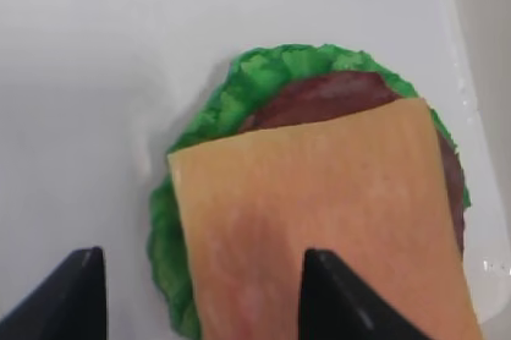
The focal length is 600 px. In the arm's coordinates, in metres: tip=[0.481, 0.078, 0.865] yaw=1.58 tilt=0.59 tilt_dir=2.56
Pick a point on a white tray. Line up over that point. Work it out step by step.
White tray: at (26, 27)
Spot straight below the gripper: (115, 245)
Error right in the picture: about -0.029 m
Error up in the picture: about 0.068 m
Picture right, in the arm's axes = (cos(yaw), sin(yaw)) = (cos(1.58), sin(1.58)) = (-0.009, 1.000)
Picture up, in the arm's axes = (-sin(yaw), cos(yaw)) = (-1.000, -0.009)
Move = error right * picture right + error up * picture up = -0.029 * (-0.009, 1.000) + 0.068 * (-1.000, -0.009) = (-0.068, -0.030) m
Target = tip + move = (0.481, 0.078) + (-0.068, -0.030) = (0.413, 0.048) m
Distance to move = sqrt((-0.068)^2 + (-0.030)^2) = 0.074 m
Lined up already (within 0.02 m)? 0.074 >= 0.02, so no
